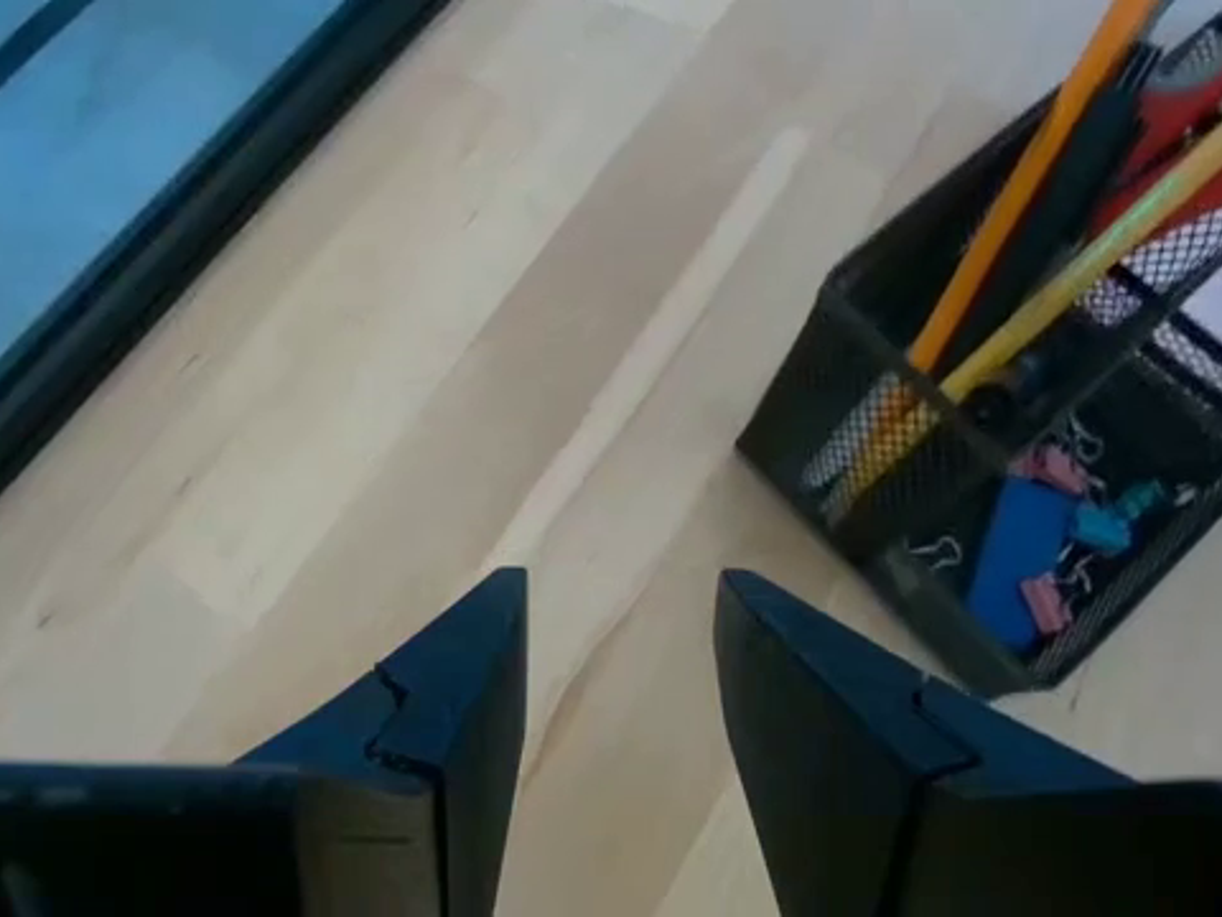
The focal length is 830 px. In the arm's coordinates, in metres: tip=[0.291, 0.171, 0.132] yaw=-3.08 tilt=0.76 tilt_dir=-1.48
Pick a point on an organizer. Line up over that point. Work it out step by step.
Organizer: at (1195, 421)
Going straight down, the gripper lands at: (599, 729)
Error right in the image: about 0.186 m
Error up in the image: about 0.089 m
Image right, in the arm's axes = (cos(yaw), sin(yaw)) = (cos(-3.08), sin(-3.08)) = (-0.998, -0.062)
Image up, in the arm's axes = (-sin(yaw), cos(yaw)) = (0.062, -0.998)
Move = error right * image right + error up * image up = 0.186 * (-0.998, -0.062) + 0.089 * (0.062, -0.998) = (-0.180, -0.100) m
Goal = tip + move = (0.291, 0.171) + (-0.180, -0.100) = (0.111, 0.071) m
Distance to move = sqrt((-0.180)^2 + (-0.100)^2) = 0.206 m
Lined up to begin with (within 0.02 m)? 0.206 >= 0.02, so no
